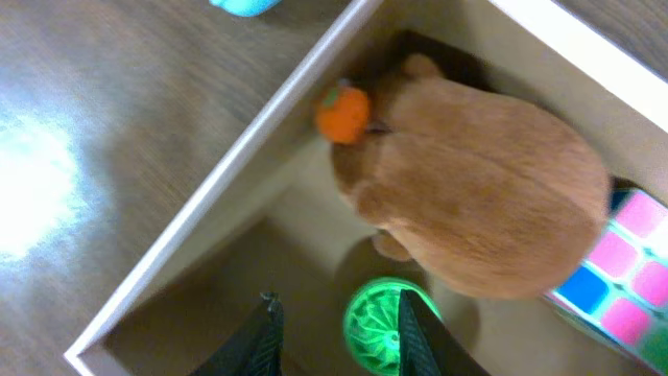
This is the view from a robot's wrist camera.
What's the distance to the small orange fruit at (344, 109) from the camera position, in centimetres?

About 12.2 centimetres from the camera.

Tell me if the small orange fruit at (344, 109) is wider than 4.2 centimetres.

no

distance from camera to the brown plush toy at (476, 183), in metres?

I'd estimate 0.104 metres.

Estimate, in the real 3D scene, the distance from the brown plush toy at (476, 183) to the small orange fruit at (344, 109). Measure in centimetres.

They're about 5.1 centimetres apart.

